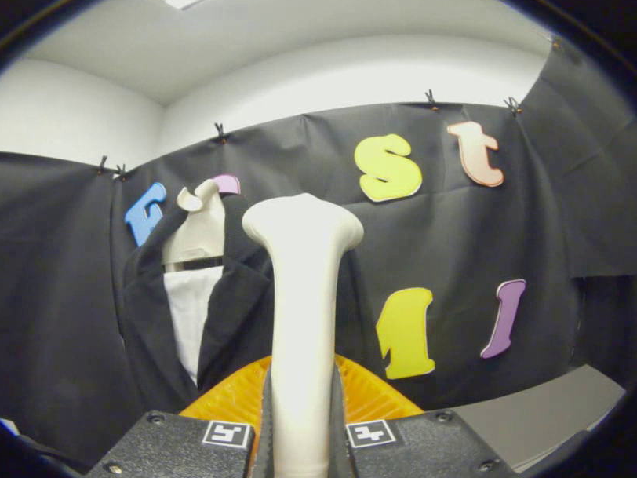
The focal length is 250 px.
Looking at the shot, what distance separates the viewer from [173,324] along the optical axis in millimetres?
302

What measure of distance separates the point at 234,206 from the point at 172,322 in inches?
8.50

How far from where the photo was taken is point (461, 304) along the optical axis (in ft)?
2.028

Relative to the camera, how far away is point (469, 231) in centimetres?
64.6

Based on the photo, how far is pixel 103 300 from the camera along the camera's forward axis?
706 millimetres

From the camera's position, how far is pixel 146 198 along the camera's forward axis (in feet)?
2.851

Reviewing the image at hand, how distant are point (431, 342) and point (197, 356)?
61.0 cm

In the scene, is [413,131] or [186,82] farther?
[186,82]

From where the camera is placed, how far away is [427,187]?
703 mm

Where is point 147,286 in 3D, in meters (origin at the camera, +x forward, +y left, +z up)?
(0.306, 0.254, -0.076)

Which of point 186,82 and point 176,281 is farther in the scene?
point 186,82

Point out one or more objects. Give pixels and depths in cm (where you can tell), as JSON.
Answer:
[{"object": "white shirt", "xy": [187, 315], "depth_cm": 29.8}, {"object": "black cloth wall", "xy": [31, 284]}, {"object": "garment steamer", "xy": [302, 307], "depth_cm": 11.6}, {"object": "black jacket", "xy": [235, 315], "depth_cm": 26.2}, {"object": "pale mannequin torso", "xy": [198, 231], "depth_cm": 34.3}]

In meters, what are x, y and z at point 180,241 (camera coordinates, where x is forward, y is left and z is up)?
(0.343, 0.208, -0.001)

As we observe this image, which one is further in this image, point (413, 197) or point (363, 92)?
point (363, 92)

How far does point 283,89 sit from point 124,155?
117.0 centimetres

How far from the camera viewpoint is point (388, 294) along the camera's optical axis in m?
0.651

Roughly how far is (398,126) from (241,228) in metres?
0.720

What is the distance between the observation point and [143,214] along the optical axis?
85.6 centimetres
